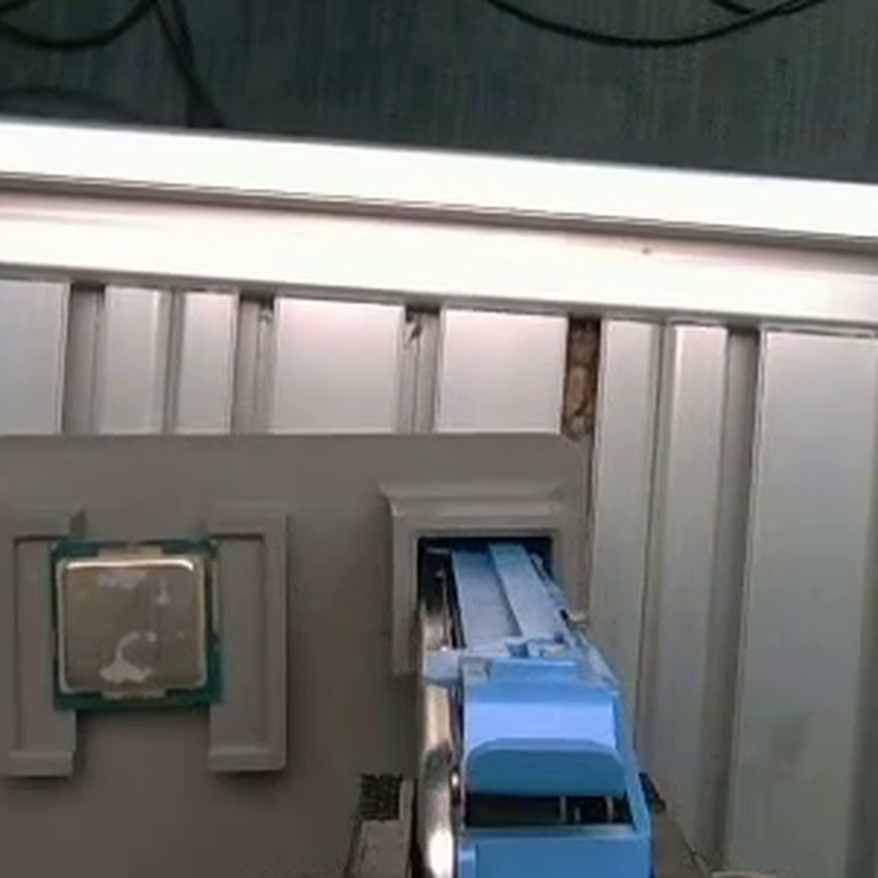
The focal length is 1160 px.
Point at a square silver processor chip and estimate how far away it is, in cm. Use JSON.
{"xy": [132, 602], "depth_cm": 25.7}
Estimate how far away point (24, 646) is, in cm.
25.9
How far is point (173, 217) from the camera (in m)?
0.277
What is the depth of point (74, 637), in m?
0.257
